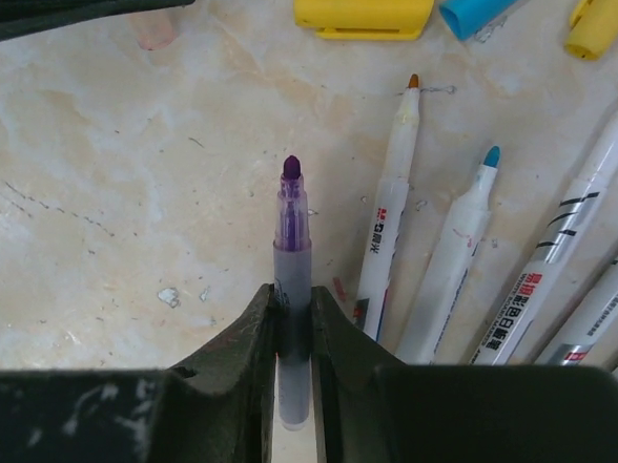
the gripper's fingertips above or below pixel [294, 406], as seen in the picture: above
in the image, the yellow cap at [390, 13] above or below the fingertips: above
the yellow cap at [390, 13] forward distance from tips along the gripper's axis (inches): 1.9
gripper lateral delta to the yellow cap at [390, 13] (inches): right 1.1
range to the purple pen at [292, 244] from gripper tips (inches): 1.4
